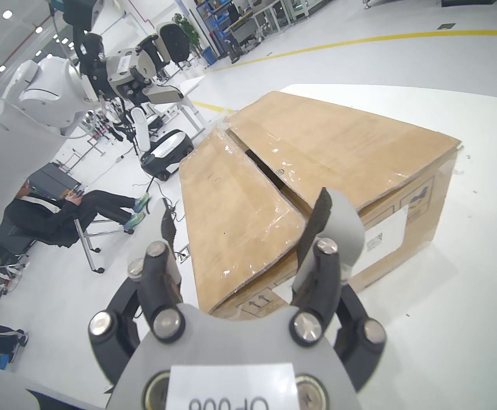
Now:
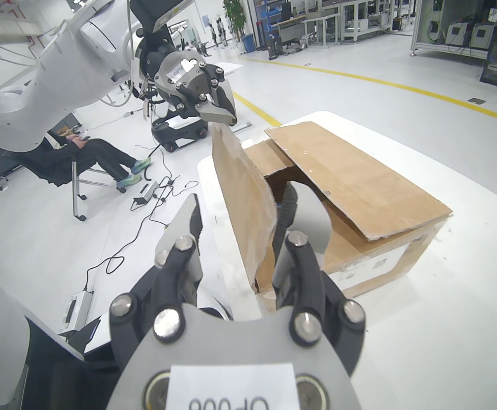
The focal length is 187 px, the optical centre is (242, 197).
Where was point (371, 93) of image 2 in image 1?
[339, 57]
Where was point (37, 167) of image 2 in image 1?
[44, 236]
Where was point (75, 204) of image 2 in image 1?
[90, 258]
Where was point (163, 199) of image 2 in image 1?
hidden
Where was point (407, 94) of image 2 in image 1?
[374, 45]
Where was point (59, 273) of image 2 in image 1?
hidden
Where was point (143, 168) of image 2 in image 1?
[144, 204]
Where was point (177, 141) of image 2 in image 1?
[167, 168]
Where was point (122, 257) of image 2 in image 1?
hidden
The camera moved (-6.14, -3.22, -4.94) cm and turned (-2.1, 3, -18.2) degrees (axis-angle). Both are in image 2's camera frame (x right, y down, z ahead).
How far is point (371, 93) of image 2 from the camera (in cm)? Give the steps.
Match in image 1: (339, 57)
Lens distortion: too large to triangulate
Estimated depth ≈ 192.9 cm
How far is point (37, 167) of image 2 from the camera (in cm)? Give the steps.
Match in image 1: (44, 236)
Lens distortion: too large to triangulate
Estimated depth ≈ 136.4 cm
